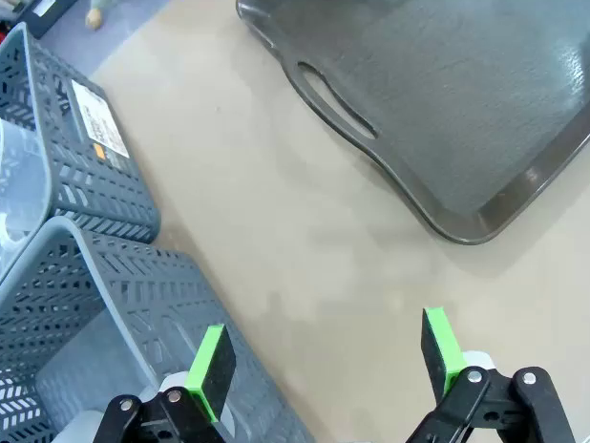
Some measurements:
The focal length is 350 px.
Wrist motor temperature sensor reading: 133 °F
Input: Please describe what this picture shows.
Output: The picture shows two gripper fingers with bright green edges above a beige surface, with a dark tray at the upper right and grey plastic baskets on the left.
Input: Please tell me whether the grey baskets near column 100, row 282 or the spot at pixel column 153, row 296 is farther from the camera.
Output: The spot at pixel column 153, row 296
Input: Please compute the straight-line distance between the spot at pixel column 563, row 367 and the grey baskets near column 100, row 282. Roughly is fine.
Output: 32 centimetres
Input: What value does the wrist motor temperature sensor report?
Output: 133 °F
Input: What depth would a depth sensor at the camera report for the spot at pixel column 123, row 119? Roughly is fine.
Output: 31 centimetres
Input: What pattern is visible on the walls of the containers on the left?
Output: The walls have a repeating pattern of small cut-out holes.
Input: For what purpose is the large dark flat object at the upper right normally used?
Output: It is a tray, normally used for carrying or serving items.
